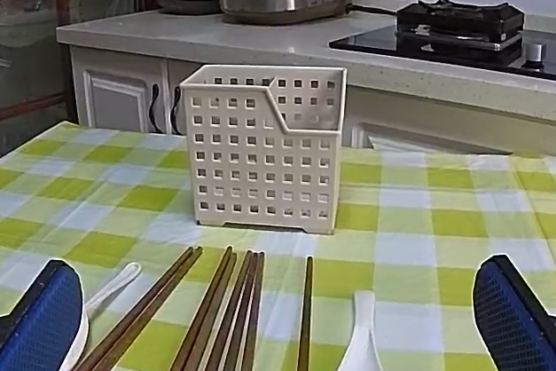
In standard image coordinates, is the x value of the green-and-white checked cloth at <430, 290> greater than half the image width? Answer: yes
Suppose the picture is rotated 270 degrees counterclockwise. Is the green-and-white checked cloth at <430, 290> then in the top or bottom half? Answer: bottom
